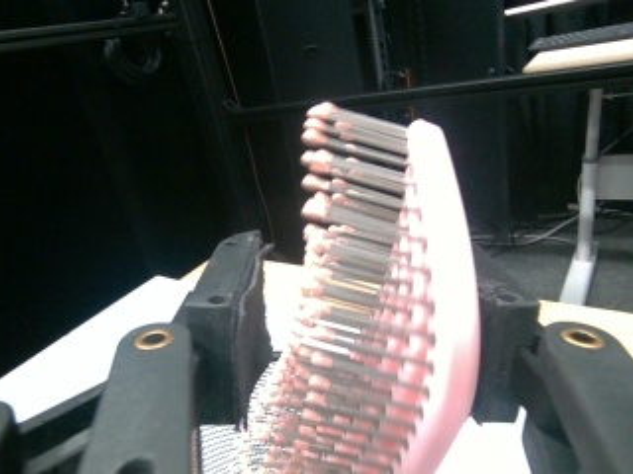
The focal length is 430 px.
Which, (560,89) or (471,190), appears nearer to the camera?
(560,89)

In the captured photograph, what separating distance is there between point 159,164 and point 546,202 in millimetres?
1503

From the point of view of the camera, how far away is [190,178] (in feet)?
4.528

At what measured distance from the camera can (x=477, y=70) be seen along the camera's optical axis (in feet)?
4.568

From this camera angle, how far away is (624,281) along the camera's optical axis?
1399 millimetres

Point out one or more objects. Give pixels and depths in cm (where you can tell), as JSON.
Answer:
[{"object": "pink hairbrush", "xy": [394, 297]}, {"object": "white table", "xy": [90, 356], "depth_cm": 40.7}]

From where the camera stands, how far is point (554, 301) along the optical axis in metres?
1.401

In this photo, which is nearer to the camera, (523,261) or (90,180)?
(90,180)

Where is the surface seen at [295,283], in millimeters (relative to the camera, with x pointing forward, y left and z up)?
(488, 24, -53)

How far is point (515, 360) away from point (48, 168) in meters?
1.212

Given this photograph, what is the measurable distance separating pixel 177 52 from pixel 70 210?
0.549 metres

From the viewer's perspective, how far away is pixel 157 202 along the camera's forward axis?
129.8cm

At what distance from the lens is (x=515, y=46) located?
4.450 feet

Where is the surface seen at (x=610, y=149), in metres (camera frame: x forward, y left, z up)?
(1.495, -1.013, 0.304)

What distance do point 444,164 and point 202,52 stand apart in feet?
4.285

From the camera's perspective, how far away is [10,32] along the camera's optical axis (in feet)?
2.897

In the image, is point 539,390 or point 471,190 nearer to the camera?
point 539,390

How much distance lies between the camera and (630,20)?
118.7 centimetres
